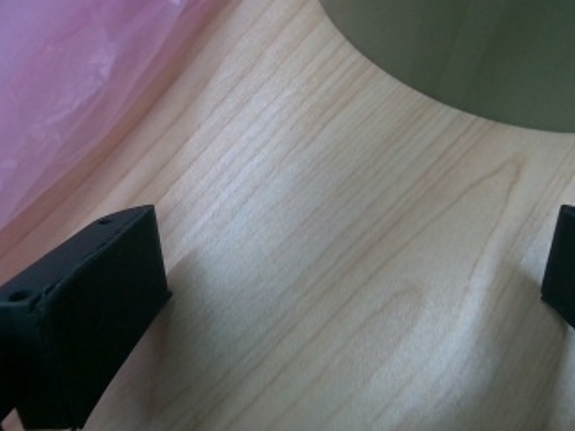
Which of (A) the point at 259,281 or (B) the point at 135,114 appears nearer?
(A) the point at 259,281

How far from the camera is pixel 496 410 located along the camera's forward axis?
83mm

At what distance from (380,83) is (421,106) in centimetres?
1.5

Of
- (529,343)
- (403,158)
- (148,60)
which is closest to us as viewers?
(529,343)

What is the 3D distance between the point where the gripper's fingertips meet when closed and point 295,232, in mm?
19

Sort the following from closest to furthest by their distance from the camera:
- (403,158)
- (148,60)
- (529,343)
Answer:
1. (529,343)
2. (403,158)
3. (148,60)

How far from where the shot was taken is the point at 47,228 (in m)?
0.111

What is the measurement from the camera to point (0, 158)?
0.400 ft

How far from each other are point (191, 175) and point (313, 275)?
46 millimetres

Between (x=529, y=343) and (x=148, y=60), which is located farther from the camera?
(x=148, y=60)

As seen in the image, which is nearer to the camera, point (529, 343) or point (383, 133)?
point (529, 343)

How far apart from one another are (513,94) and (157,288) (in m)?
0.103

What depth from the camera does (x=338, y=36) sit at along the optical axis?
0.132 metres

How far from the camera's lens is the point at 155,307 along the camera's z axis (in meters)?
0.084

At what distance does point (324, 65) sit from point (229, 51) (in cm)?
3.2

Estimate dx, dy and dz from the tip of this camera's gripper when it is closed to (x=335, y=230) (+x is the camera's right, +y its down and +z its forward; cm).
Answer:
(-0.7, -0.3, -0.8)

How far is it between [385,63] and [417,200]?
0.047 metres

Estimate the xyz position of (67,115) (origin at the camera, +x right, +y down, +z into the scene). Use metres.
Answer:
(-0.068, -0.031, 0.126)

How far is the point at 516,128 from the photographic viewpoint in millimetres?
112

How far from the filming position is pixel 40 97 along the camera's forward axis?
0.130 metres

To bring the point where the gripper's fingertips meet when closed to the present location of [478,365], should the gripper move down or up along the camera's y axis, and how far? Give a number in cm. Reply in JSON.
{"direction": "down", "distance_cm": 2.8}

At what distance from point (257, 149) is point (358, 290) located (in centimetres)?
5.0

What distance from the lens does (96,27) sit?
141mm

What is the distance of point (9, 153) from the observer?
12.2 cm

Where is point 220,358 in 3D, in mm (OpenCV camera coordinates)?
(-16, 34, 93)

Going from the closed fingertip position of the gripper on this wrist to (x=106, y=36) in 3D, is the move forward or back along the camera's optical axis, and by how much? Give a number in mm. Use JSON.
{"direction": "forward", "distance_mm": 27}

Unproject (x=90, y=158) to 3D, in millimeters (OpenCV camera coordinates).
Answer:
(-57, -17, 119)
